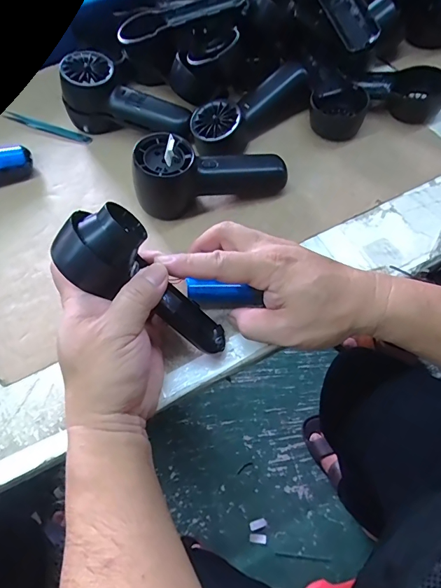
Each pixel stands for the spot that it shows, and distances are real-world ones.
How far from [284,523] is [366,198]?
786 mm

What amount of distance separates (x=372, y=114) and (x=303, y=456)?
0.781m

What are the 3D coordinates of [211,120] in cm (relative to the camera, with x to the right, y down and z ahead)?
(-0.9, -18.6, 42.8)

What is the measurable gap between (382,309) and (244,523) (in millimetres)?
799

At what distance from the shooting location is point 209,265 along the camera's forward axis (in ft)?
0.959

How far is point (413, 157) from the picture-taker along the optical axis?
434 millimetres

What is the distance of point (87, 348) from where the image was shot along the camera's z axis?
25.6 centimetres

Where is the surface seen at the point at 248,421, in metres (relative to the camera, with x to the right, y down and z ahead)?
(0.070, 0.324, 1.017)

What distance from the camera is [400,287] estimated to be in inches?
11.74

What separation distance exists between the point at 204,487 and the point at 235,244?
2.630ft

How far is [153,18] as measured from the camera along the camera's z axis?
491 millimetres

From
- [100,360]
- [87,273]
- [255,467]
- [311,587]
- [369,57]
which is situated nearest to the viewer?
[100,360]

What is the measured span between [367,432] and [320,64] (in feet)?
1.506

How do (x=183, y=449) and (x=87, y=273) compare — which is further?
(x=183, y=449)

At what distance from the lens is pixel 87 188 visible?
17.21 inches

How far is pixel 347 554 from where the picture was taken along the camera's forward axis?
855 millimetres

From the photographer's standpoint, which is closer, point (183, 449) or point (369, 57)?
point (369, 57)

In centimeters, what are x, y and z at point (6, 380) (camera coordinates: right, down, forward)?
(-18.1, 7.3, 33.7)

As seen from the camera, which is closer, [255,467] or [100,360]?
[100,360]

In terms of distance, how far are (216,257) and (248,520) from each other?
0.822 m

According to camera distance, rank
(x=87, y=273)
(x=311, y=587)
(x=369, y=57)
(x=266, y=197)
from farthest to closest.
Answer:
(x=311, y=587)
(x=369, y=57)
(x=266, y=197)
(x=87, y=273)

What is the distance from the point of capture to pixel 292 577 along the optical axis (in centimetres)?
84.5

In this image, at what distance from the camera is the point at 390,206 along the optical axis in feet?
1.309
